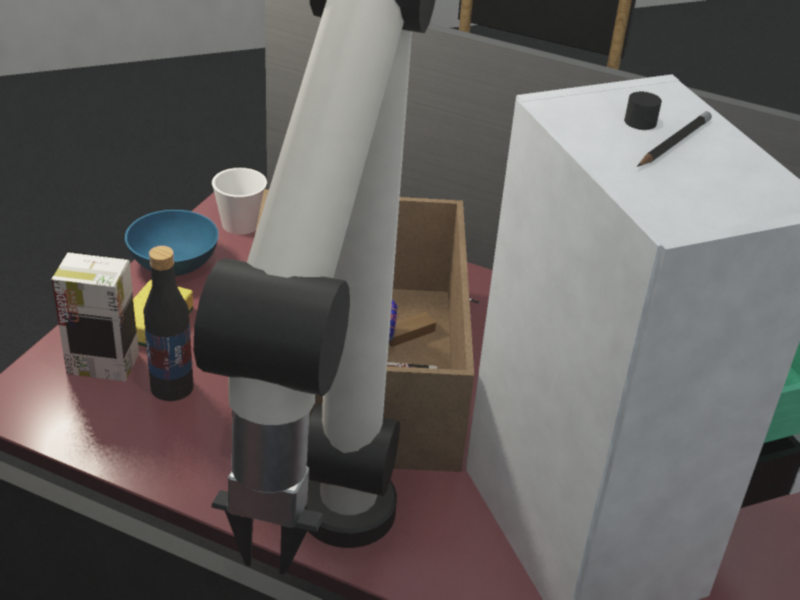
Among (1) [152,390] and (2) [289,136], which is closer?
(2) [289,136]

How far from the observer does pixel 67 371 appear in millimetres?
1604

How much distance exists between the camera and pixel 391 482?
56.55 inches

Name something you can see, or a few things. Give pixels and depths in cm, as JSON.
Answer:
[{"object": "pencil", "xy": [675, 138], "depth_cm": 111.1}, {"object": "block", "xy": [412, 328], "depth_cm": 170.4}]

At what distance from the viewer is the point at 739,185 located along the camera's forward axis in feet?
3.496

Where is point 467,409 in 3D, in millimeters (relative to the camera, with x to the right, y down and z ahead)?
(85, 138, 1435)

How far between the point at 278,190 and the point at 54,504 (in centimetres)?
47.8

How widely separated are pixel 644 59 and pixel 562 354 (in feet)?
10.624

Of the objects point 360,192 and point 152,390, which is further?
point 152,390

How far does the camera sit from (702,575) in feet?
4.364

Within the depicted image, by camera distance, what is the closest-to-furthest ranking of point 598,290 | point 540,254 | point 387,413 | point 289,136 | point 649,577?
point 289,136
point 598,290
point 540,254
point 649,577
point 387,413

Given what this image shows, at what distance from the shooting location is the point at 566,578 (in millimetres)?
1273

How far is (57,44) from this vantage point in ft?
12.450

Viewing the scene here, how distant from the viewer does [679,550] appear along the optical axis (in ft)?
4.190

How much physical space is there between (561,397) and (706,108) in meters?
0.338

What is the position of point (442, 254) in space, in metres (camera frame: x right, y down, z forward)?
(0.066, -0.071, 1.768)

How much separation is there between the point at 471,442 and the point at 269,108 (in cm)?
90.6

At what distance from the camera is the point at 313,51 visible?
0.970m
